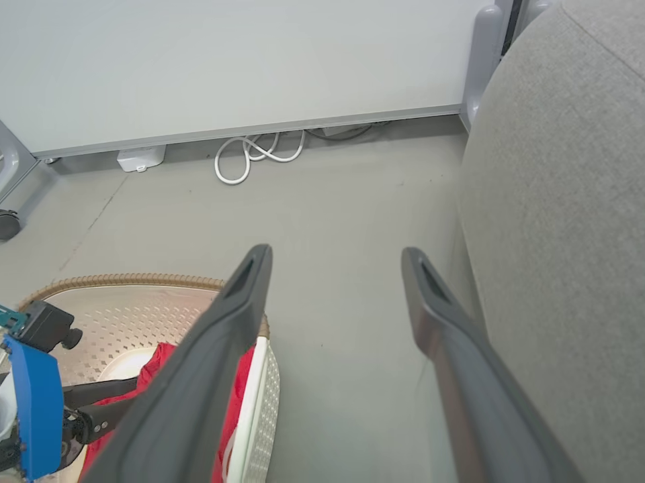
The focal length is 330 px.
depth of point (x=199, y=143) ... 79.0 centimetres.
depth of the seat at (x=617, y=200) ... 14.2 centimetres.
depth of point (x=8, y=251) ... 64.9 centimetres.
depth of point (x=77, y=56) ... 55.7 centimetres.
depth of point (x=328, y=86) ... 58.7 centimetres.
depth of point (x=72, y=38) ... 53.5 centimetres.
